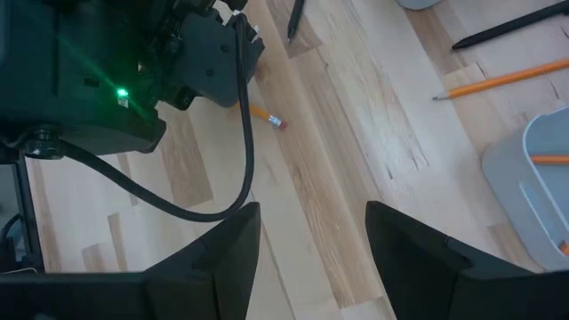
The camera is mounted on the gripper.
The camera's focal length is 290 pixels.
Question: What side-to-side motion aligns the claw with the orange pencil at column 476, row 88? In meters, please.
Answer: Roughly 0.174 m to the right for the orange pencil at column 476, row 88.

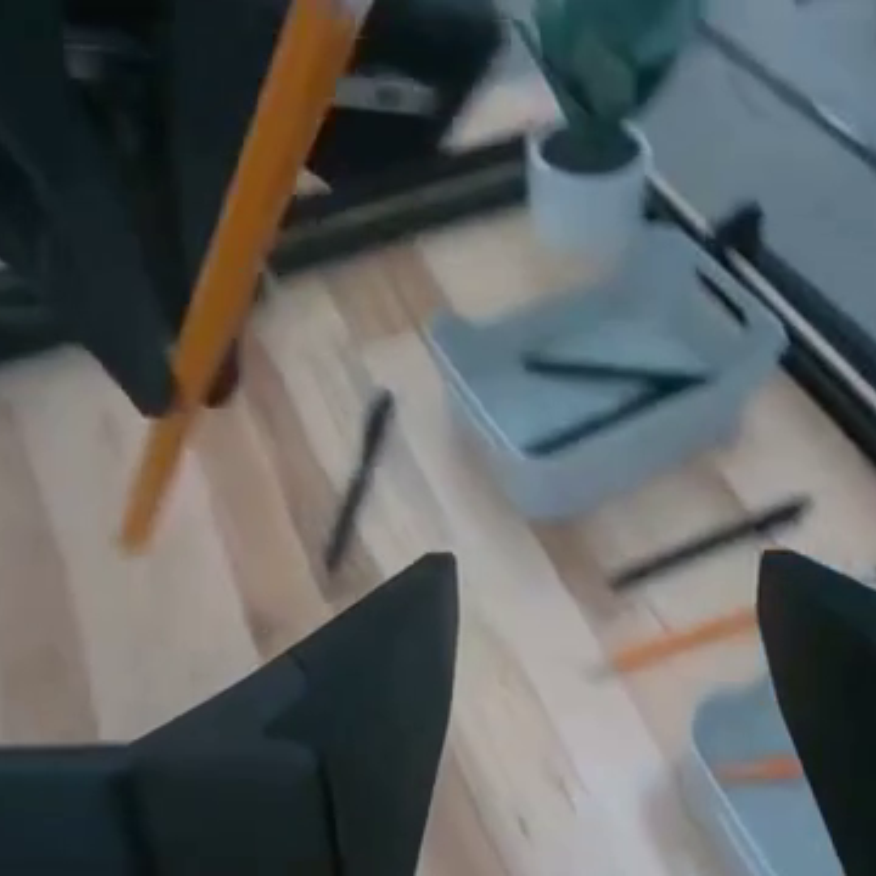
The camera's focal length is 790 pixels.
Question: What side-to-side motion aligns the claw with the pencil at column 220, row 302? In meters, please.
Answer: Roughly 0.056 m to the left for the pencil at column 220, row 302.

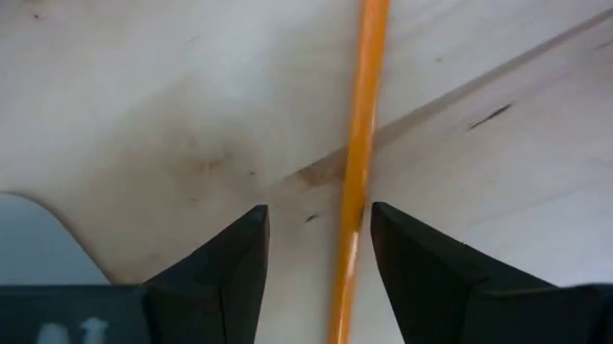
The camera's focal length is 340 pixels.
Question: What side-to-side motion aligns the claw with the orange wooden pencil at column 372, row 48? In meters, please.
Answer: Roughly 0.014 m to the right for the orange wooden pencil at column 372, row 48.

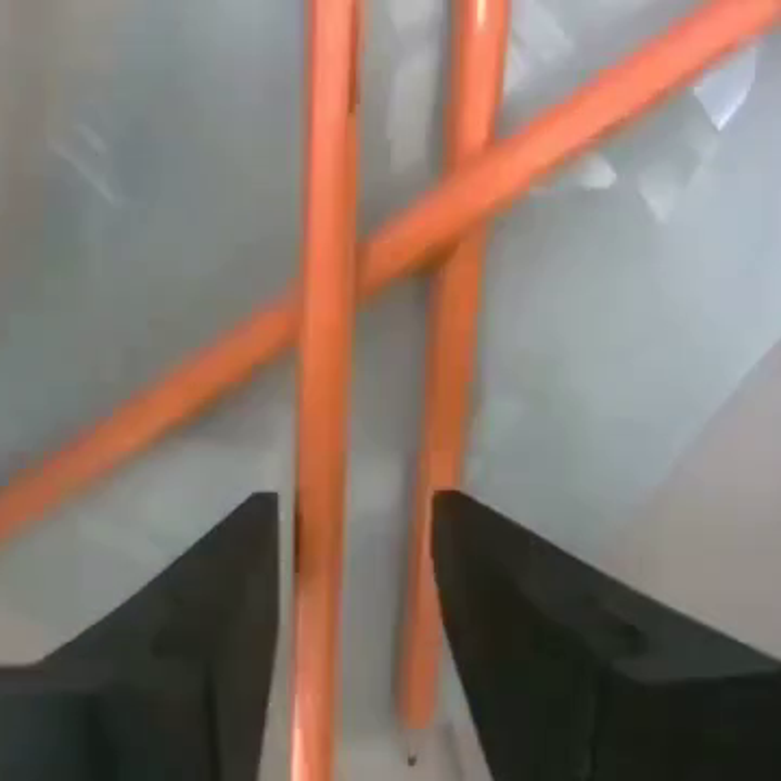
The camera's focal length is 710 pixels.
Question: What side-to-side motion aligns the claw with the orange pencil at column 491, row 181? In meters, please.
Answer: Roughly 0.017 m to the right for the orange pencil at column 491, row 181.

